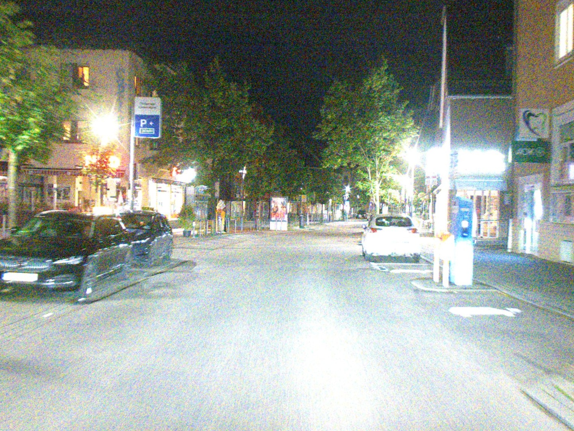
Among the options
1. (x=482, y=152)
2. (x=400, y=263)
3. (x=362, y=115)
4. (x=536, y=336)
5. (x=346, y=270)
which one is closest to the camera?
(x=536, y=336)

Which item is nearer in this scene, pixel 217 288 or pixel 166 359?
pixel 166 359

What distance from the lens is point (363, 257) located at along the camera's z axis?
21.9 metres

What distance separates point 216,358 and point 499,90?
2668 cm

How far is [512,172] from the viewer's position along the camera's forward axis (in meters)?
25.1

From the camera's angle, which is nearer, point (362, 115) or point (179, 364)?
point (179, 364)

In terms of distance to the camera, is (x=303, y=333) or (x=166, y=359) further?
(x=303, y=333)

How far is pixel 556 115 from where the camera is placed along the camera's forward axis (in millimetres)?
20275

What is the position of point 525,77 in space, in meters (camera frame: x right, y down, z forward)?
(8.87, -4.88, 23.91)

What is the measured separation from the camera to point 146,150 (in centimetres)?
4128

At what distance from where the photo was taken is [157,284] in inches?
557

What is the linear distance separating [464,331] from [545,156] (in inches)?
560

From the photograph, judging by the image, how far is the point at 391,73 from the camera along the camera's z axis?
37.2 m

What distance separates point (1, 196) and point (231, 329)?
1233 inches

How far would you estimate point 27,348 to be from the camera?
7.50 meters

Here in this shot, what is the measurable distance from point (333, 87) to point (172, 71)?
40.4 feet

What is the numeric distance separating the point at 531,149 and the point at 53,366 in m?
17.8

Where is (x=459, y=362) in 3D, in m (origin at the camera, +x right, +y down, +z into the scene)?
(1.78, 1.44, 6.68)

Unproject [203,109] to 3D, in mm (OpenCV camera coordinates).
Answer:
(-4737, -5718, 37187)

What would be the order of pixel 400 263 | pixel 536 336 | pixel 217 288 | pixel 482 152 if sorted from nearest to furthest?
pixel 536 336
pixel 217 288
pixel 400 263
pixel 482 152

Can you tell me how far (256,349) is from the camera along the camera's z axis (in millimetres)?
7464

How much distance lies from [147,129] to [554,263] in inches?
623

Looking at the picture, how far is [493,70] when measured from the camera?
31.5m
